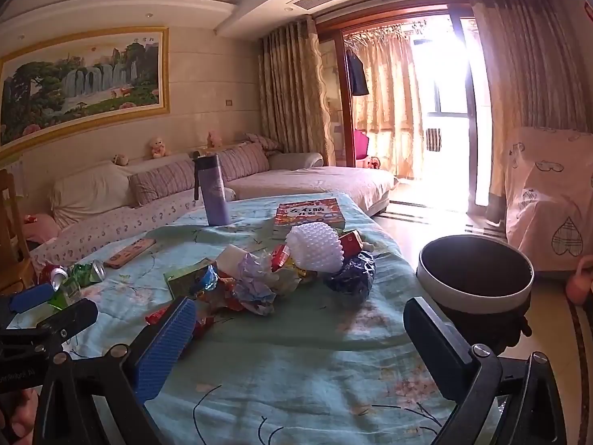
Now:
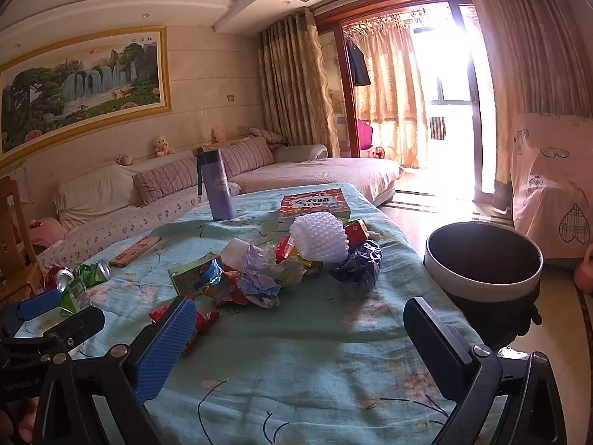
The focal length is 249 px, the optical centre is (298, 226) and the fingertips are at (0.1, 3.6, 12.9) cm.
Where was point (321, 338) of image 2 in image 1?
[314, 346]
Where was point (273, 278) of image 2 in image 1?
[269, 286]
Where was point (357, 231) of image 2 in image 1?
[352, 242]
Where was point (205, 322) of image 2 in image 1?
[200, 327]
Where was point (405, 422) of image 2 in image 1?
[397, 428]
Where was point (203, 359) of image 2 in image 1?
[197, 364]
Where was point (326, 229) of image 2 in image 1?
[322, 239]
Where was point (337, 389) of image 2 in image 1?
[330, 395]
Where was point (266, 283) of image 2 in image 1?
[261, 290]
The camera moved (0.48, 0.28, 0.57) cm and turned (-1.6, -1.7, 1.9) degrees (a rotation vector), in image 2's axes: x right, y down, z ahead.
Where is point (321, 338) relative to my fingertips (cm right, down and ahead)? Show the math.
Same point in image 1: (314, 346)
Lens distortion: small
With the camera's turn undone = (314, 346) rotated by (1.6, 1.7, -1.9) degrees = (325, 337)
Parallax in x = 325 - 321 = 4 px, too small to triangulate
Depth ≈ 24.1 cm
Right of the camera ≈ 2.4 cm
Down from the camera ≈ 11.7 cm
From the fingertips = (right, down, depth) - fingertips = (2.4, 11.7, 24.1) - (0.1, 3.6, 12.9) = (2.3, 8.1, 11.2) cm
Between the fingers? no
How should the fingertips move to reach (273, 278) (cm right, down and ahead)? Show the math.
Same point in image 1: (269, 286)
Lens distortion: small
With the camera's turn undone = (269, 286) rotated by (1.6, 1.7, -1.9) degrees = (278, 279)
Parallax in x = 278 - 273 = 5 px, too small to triangulate
Depth ≈ 29.0 cm
Right of the camera ≈ -3.0 cm
Down from the camera ≈ 6.2 cm
From the fingertips = (right, down, depth) - fingertips = (-3.0, 6.2, 29.0) - (0.1, 3.6, 12.9) = (-3.1, 2.6, 16.1) cm
Between the fingers? no
